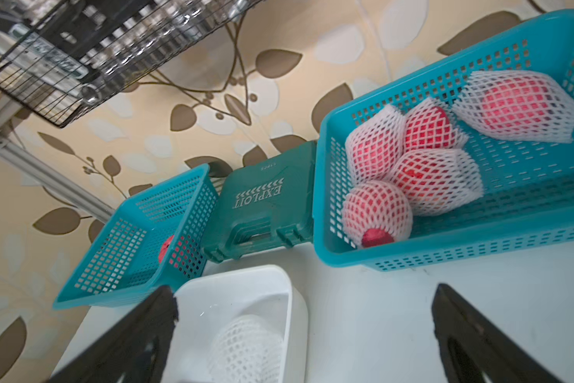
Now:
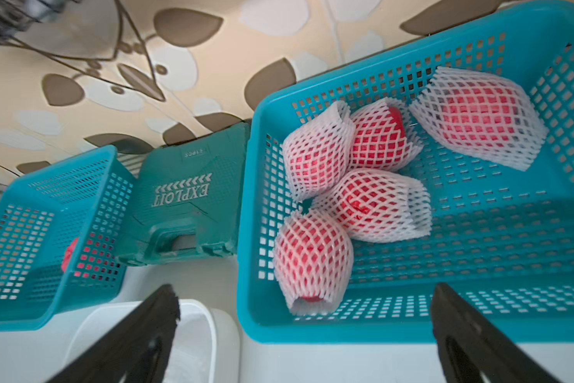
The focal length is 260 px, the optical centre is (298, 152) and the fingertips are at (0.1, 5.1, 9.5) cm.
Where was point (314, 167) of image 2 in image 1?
[373, 151]
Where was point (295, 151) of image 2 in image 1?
[357, 140]
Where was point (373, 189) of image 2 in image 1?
[425, 158]
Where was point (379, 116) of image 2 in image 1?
[425, 110]
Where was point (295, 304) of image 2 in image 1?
[363, 238]
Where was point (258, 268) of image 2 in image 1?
[330, 224]
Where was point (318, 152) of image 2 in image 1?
[376, 138]
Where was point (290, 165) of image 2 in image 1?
[352, 153]
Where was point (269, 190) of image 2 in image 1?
[335, 175]
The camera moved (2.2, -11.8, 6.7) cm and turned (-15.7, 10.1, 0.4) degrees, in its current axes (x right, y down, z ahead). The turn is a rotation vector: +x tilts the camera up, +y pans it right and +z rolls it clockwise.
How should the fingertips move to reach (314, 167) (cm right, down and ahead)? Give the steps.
In image 1: (373, 151)
Lens distortion: small
With the camera's turn undone = (373, 151) rotated by (15.7, -10.1, -0.4) degrees = (327, 79)
Parallax in y = 79 − 167 = -88 px
Pixels from centre = 79 − 152 = -73 px
Depth = (focal length × move down − pixels from centre × move ahead) / parallax = (260 × (-11.8) − (-73) × 6.7) / (-88) = (-3068 − (-489.1)) / (-88) = -2578.9 / (-88) = 29.3 cm
Right of the camera = (x − centre x) × depth / focal length = (314 − 298) × 29.3 / 260 = 1.8 cm
Down from the camera = (y − centre y) × depth / focal length = (167 − 152) × 29.3 / 260 = 1.7 cm
From the fingertips = (right, down, depth) − fingertips = (1.8, 1.7, 29.3) − (0.1, 5.1, 9.5) = (1.7, -3.4, 19.8) cm
Would the fingertips close on that exact spot? no
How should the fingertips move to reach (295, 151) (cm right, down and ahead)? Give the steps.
In image 1: (357, 140)
Lens distortion: small
With the camera's turn undone = (357, 140) rotated by (15.7, -10.1, -0.4) degrees = (311, 67)
Parallax in y = 67 − 151 = -84 px
Pixels from centre = 67 − 152 = -85 px
Depth = (focal length × move down − pixels from centre × move ahead) / parallax = (260 × (-11.8) − (-85) × 6.7) / (-84) = (-3068 − (-569.5)) / (-84) = -2498.5 / (-84) = 29.7 cm
Right of the camera = (x − centre x) × depth / focal length = (295 − 298) × 29.7 / 260 = -0.3 cm
Down from the camera = (y − centre y) × depth / focal length = (151 − 152) × 29.7 / 260 = -0.1 cm
From the fingertips = (right, down, depth) − fingertips = (-0.3, -0.1, 29.7) − (0.1, 5.1, 9.5) = (-0.4, -5.2, 20.2) cm
Would the fingertips close on that exact spot? no
